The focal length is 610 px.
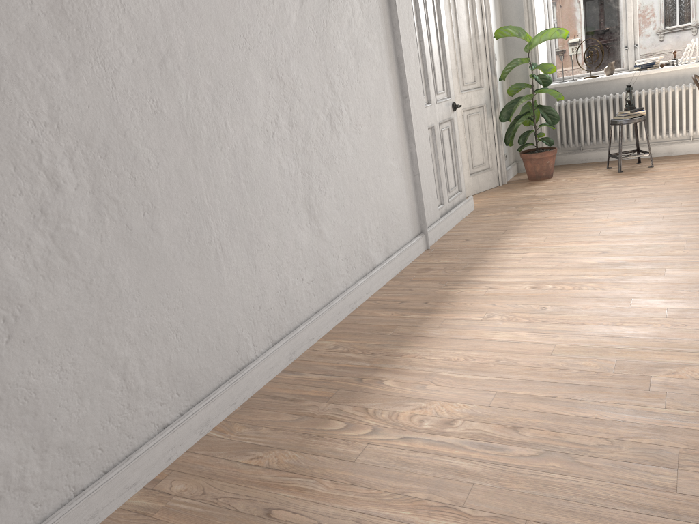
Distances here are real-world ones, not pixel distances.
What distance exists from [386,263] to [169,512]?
2382 mm

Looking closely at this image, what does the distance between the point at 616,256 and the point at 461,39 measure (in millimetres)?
3155

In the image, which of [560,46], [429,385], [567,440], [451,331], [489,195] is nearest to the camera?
[567,440]

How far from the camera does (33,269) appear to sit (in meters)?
1.99

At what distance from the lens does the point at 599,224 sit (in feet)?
15.2

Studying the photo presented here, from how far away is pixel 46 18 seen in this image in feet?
6.66

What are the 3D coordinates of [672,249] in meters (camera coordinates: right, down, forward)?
(2.05, -0.11, 3.84)

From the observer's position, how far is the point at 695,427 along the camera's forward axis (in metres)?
2.11

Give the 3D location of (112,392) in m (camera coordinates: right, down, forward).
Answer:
(-0.88, 0.47, 2.25)

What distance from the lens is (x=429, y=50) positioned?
16.3 feet

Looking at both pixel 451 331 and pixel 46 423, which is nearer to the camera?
pixel 46 423

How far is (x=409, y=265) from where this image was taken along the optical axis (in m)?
4.47

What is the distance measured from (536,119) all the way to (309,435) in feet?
17.5

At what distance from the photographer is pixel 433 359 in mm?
2950

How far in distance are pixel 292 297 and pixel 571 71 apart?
17.7ft

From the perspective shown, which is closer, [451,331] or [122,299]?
[122,299]

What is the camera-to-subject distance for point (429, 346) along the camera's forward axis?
3.09 meters

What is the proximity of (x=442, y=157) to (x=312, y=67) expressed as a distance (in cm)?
207

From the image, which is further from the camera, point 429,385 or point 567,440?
point 429,385

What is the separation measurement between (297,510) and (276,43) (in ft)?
7.46

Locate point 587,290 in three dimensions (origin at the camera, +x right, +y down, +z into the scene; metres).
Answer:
(1.35, 0.13, 3.44)

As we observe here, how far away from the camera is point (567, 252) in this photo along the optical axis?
4.14m

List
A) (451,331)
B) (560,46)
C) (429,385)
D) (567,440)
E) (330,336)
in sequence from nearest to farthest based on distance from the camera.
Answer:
1. (567,440)
2. (429,385)
3. (451,331)
4. (330,336)
5. (560,46)
